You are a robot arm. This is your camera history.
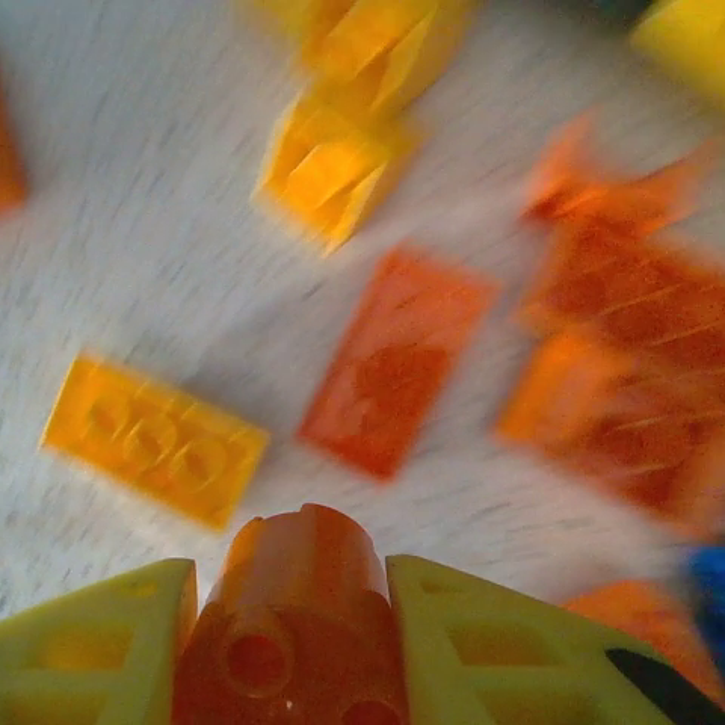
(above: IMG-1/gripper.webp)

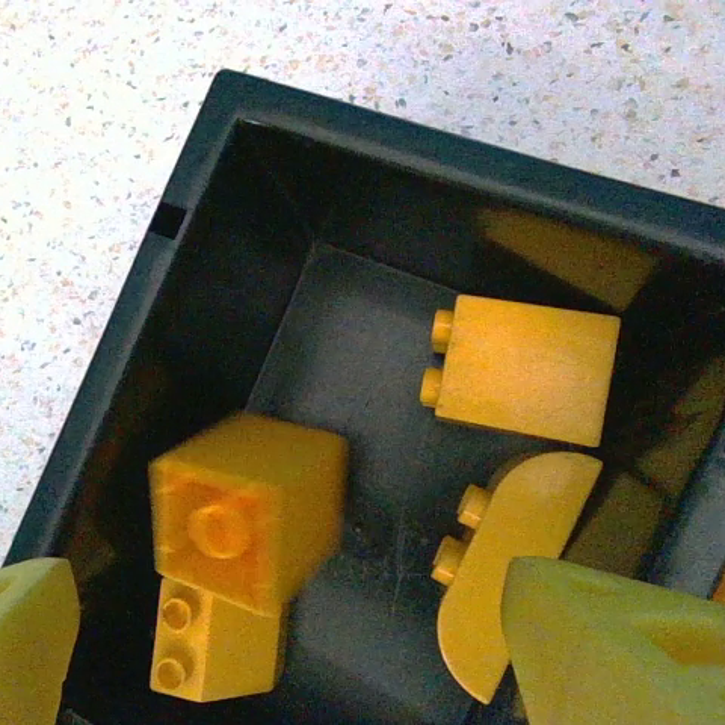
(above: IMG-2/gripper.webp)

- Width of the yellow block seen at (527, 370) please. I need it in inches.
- 1.5 in
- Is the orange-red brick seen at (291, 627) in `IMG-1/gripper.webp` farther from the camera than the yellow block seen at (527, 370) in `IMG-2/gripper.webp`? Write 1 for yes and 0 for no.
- 0
